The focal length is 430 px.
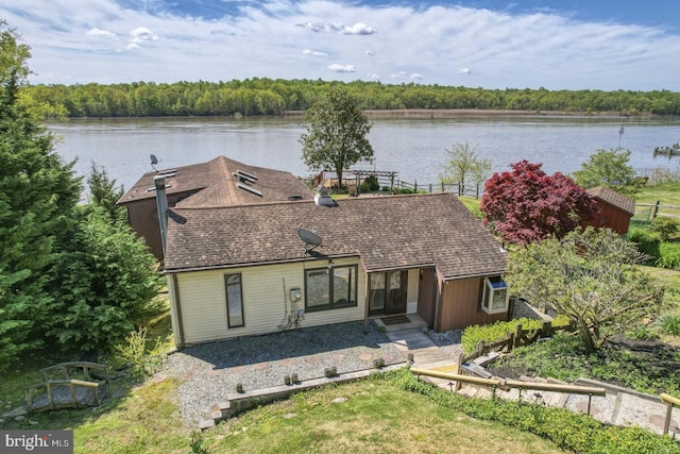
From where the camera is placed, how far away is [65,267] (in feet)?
39.4

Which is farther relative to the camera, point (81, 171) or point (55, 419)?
point (81, 171)

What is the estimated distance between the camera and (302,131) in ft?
241

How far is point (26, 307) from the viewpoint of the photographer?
10062 millimetres

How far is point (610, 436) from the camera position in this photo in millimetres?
6742

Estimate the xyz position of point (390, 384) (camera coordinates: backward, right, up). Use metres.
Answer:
(-9.78, 1.16, -3.62)

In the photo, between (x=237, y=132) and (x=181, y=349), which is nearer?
(x=181, y=349)

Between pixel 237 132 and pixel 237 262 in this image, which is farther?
pixel 237 132

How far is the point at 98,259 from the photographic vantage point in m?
12.3

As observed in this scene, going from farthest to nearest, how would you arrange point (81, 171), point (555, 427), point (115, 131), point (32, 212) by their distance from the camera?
point (115, 131) > point (81, 171) > point (32, 212) > point (555, 427)

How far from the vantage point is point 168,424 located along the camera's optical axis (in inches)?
348

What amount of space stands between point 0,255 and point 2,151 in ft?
9.14

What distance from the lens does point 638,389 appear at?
28.5 ft

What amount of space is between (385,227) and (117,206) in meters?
15.5

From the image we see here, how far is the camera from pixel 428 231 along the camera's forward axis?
1402 centimetres

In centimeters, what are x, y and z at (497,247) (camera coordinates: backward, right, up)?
(-1364, 506, -65)

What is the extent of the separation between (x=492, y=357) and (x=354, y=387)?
3.41 metres

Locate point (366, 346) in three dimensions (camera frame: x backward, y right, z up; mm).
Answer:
(-11922, 730, -3338)

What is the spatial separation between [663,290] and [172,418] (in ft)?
36.9

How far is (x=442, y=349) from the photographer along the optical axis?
11.9 meters

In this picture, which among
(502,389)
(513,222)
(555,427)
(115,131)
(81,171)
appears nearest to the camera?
(555,427)

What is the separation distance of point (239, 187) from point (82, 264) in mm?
8079

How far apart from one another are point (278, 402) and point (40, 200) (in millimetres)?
8940
